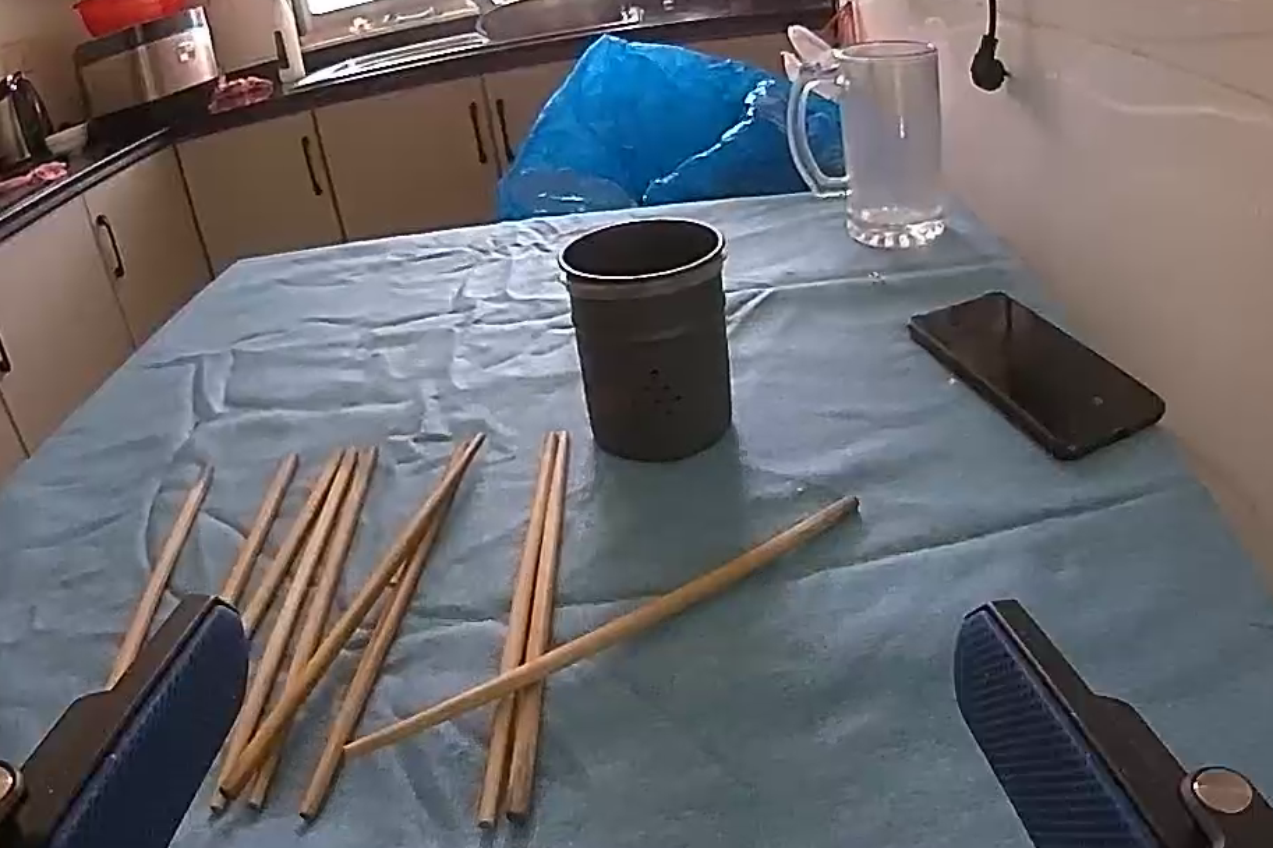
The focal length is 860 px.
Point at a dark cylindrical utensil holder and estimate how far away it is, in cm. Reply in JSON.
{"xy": [646, 341], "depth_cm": 39.5}
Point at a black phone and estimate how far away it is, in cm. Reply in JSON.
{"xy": [1036, 375], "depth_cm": 42.2}
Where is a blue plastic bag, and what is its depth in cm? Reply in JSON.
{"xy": [646, 131], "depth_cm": 101.1}
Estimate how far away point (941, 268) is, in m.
0.58
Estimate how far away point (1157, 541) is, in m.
0.30
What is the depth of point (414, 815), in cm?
25.0
